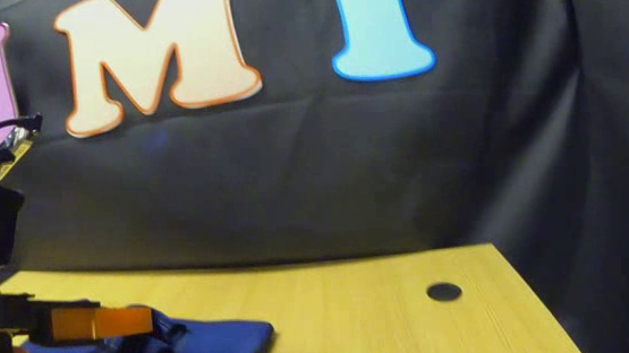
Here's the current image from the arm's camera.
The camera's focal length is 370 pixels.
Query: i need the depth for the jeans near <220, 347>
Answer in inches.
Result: 15.5 inches
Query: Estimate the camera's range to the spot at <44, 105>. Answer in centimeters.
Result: 56.1 centimeters
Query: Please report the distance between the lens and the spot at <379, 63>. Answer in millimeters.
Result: 563 millimeters
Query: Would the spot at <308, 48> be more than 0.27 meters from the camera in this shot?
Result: yes
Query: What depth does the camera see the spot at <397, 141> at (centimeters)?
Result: 59.4 centimeters
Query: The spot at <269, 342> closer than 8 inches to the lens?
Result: no
